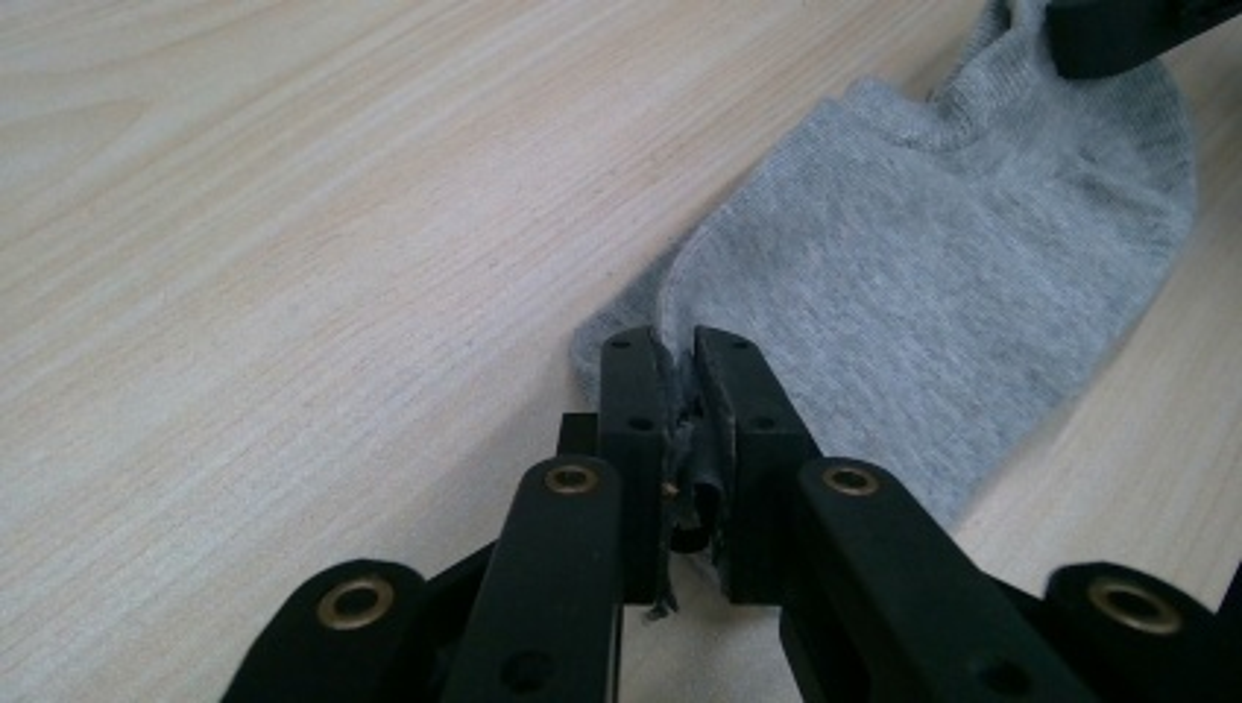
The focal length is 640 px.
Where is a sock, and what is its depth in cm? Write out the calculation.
Position in the image: (932, 256)
Opposite edges: (788, 139), (1044, 412)
Apparent size = sqrt((1044 - 788)^2 + (412 - 139)^2) = 374 px
True size: about 8.1 cm
Distance from the camera = focal length * true size / apparent size = 640 * 8.1 / 374 = 13.9 cm
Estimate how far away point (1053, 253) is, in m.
0.144
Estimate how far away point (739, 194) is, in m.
0.138
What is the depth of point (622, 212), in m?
0.146
